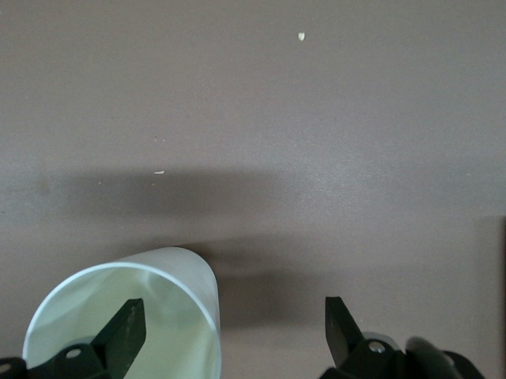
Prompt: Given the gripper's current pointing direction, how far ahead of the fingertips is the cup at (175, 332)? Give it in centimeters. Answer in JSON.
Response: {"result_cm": 2.8}

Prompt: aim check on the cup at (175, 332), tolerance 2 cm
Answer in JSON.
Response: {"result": false}

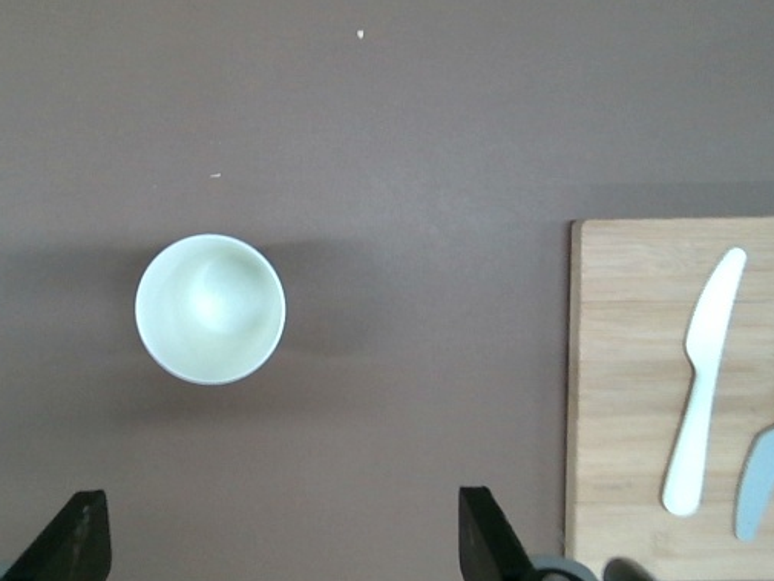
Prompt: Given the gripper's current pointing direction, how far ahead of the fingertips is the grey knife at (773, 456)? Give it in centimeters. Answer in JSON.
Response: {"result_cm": 20.0}

